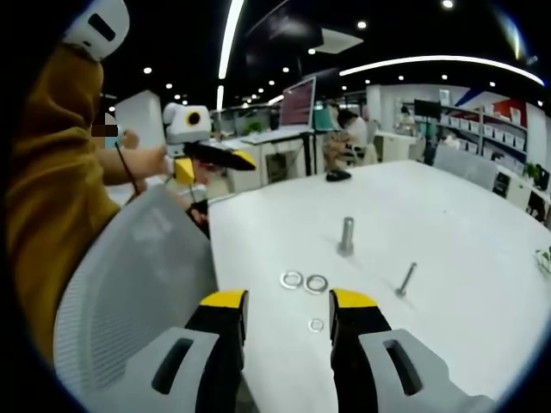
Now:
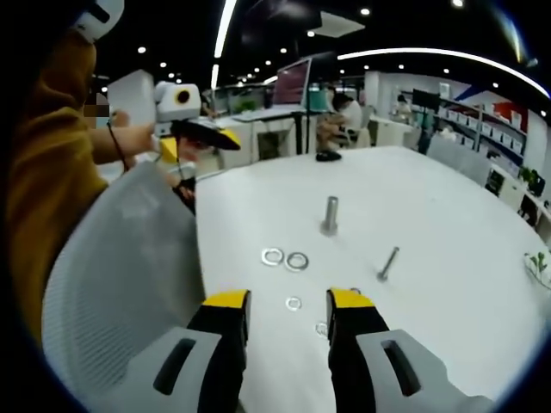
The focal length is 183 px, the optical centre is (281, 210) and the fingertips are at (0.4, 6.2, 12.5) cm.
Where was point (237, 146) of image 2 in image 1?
[252, 167]
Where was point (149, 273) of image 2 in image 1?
[165, 297]
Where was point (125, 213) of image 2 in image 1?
[136, 235]
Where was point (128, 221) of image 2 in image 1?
[141, 243]
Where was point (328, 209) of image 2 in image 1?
[344, 230]
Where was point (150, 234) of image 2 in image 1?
[165, 258]
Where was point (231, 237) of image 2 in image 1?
[247, 261]
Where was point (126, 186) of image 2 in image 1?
[140, 208]
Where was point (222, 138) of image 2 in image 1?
[236, 160]
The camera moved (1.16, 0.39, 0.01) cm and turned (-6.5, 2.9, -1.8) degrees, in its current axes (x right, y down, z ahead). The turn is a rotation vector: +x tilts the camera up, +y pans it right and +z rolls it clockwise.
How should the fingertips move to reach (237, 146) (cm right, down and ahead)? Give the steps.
Same point in image 1: (252, 167)
Lens distortion: small
Corrected for the turn = (252, 167) rotated by (6.5, -2.9, 1.8) degrees = (243, 143)
Disparity in x = 243 − 237 = 6 px, too small to triangulate
Estimated depth ≈ 25.3 cm
Right of the camera ≈ -6.6 cm
Down from the camera ≈ -9.4 cm
From the fingertips = (right, down, depth) − fingertips = (-6.6, -9.4, 25.3) − (0.4, 6.2, 12.5) = (-7.0, -15.6, 12.8) cm
Between the fingers? no
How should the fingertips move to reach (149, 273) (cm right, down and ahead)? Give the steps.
Same point in image 1: (165, 297)
Lens distortion: too large to triangulate
Estimated depth ≈ 17.6 cm
Right of the camera ≈ -16.7 cm
Down from the camera ≈ 7.9 cm
From the fingertips = (right, down, depth) − fingertips = (-16.7, 7.9, 17.6) − (0.4, 6.2, 12.5) = (-17.1, 1.7, 5.1) cm
Between the fingers? no
